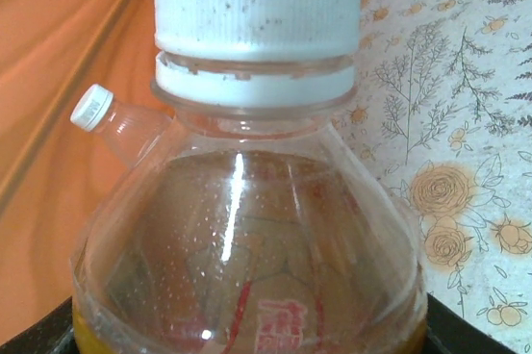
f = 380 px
Where should a text box go to avoid covering the white cap seen at (89, 112), right or left?
(a) right (b) left
Answer: a
Which side should I shove the white cap seen at (89, 112) from, right or left, so it slides out of the frame across the closer side edge?
(a) left (b) right
Answer: b
Which half of the frame is the worse place to drop a tool that must not touch the white bottle seen at (125, 124), right or left?
(a) left (b) right
Answer: a
